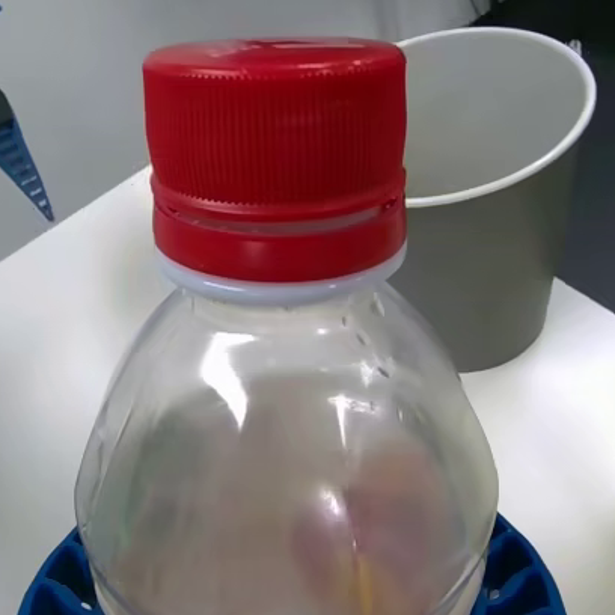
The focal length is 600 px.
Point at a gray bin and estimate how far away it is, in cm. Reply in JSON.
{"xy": [511, 231], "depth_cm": 39.2}
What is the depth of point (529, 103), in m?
0.476
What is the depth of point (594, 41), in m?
2.074
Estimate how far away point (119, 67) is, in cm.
163.9
